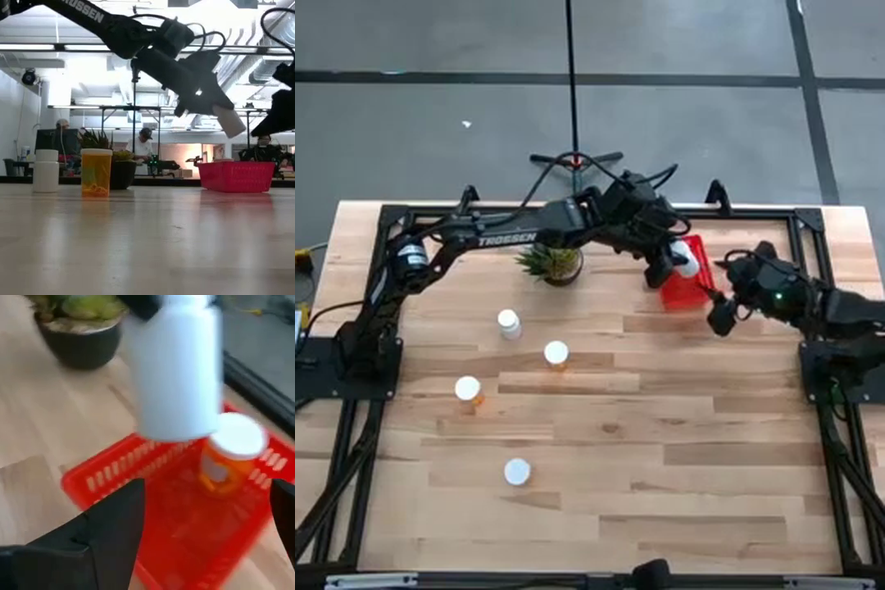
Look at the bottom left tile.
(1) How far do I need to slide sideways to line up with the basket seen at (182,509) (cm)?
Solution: left by 1.5
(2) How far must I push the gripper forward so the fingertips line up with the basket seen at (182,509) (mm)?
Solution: 93
